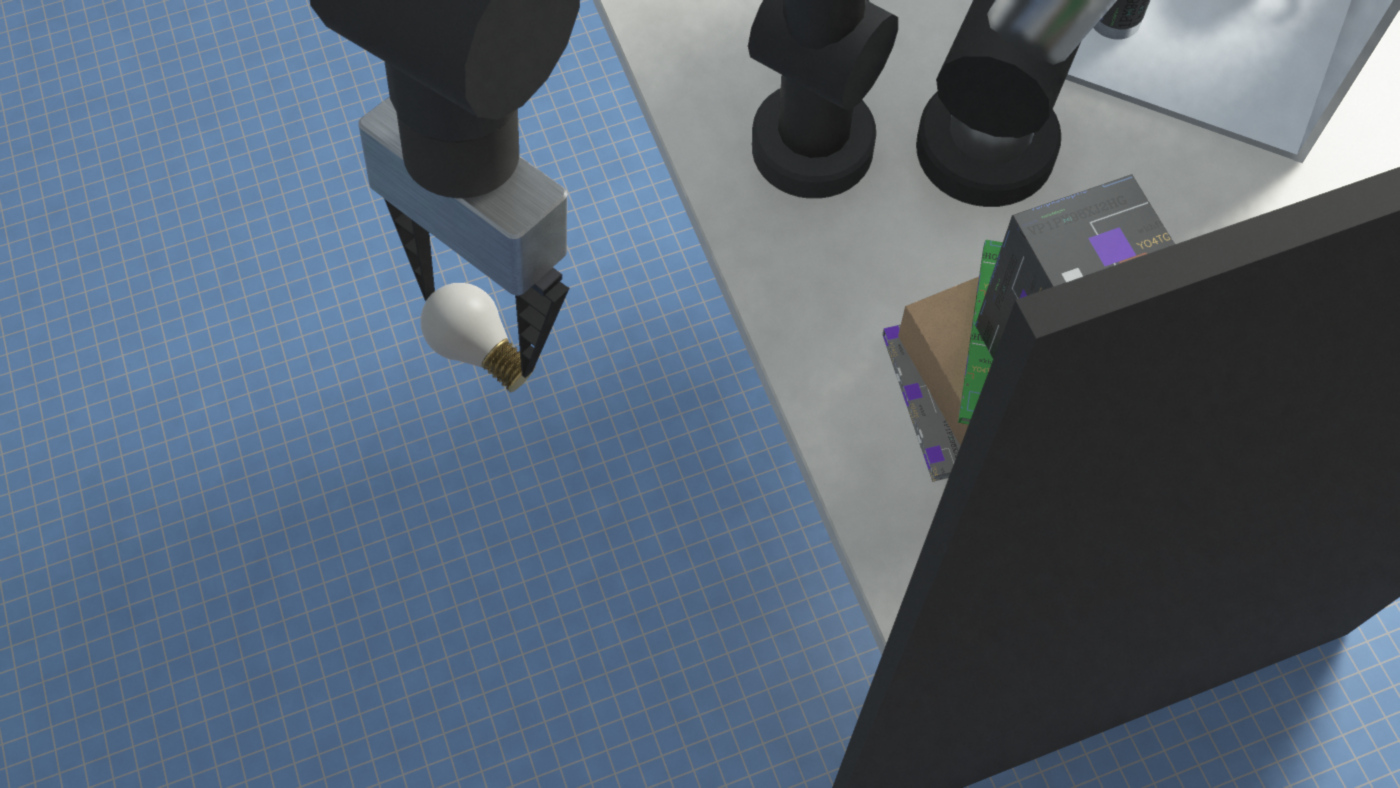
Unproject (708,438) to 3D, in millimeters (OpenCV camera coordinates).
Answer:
(13, 67, 2157)

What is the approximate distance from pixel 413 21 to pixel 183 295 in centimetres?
176.6

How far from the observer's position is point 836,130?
1.289 meters

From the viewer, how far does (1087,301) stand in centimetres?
61.7

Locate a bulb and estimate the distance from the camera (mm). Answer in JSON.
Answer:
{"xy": [471, 332], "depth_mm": 930}

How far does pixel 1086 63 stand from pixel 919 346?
0.380 m

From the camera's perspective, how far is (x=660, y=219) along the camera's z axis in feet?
7.628

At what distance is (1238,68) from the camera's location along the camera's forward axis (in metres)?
1.389

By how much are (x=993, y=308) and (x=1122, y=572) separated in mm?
226

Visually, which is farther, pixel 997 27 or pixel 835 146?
pixel 835 146

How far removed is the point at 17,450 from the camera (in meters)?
2.164

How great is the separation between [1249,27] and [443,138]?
0.981 metres

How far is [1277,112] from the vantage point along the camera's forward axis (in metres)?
1.366

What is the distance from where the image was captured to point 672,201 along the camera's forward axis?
234.0 centimetres

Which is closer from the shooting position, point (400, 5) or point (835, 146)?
point (400, 5)

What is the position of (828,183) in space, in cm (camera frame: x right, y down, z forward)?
(11.7, -19.2, 131.6)

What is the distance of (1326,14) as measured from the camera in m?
1.416
